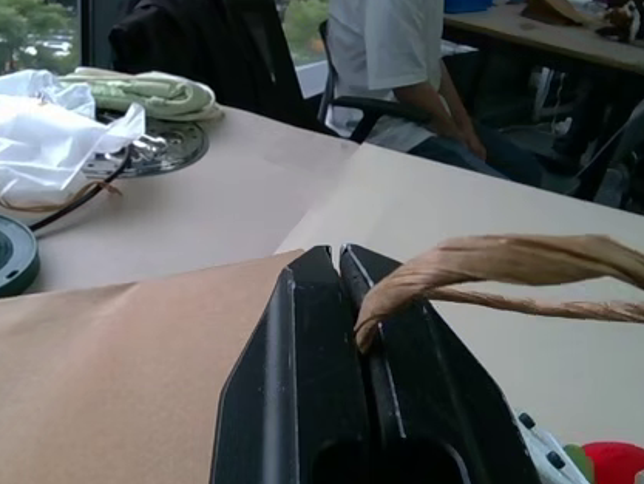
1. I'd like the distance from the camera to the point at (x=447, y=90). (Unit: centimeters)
116.2 centimeters
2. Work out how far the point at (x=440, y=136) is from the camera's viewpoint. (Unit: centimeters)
105.9 centimeters
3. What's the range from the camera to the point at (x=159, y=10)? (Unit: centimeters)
83.0 centimeters
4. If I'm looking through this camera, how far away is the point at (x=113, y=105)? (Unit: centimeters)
63.2 centimeters
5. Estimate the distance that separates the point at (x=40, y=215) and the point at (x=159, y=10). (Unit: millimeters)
467 millimeters
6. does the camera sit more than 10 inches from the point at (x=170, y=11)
Yep
